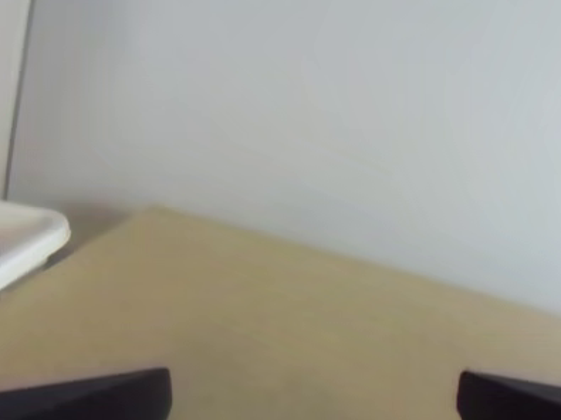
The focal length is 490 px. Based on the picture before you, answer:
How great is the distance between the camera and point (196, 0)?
0.65 meters

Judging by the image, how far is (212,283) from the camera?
43.5 centimetres

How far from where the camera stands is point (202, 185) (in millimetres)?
721

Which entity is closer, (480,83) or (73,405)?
(73,405)

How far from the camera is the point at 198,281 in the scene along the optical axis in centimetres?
43.0

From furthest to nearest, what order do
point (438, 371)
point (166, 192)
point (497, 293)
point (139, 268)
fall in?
point (166, 192) > point (497, 293) > point (139, 268) > point (438, 371)

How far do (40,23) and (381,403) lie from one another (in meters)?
0.78

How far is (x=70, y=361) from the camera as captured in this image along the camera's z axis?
290 millimetres

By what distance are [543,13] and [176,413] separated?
63.3cm

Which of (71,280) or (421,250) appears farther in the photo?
(421,250)

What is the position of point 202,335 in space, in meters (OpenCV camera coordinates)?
(-0.059, 0.093, 0.353)

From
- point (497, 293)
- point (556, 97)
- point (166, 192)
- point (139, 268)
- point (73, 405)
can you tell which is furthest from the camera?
point (166, 192)

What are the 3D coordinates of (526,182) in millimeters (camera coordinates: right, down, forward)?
(336, -44, 615)

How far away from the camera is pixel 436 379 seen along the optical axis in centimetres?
35.1

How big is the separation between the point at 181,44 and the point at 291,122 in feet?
0.66

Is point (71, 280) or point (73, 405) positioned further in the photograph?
point (71, 280)

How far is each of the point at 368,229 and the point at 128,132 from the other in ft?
1.28

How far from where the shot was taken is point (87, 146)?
0.75m

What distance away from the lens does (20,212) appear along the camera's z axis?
45.6 cm

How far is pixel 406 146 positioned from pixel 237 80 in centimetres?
25.0

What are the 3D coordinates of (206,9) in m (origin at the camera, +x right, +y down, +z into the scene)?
(-0.107, -0.288, 0.654)

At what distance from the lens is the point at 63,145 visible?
76.6 cm

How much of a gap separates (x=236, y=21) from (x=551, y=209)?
51.2 cm
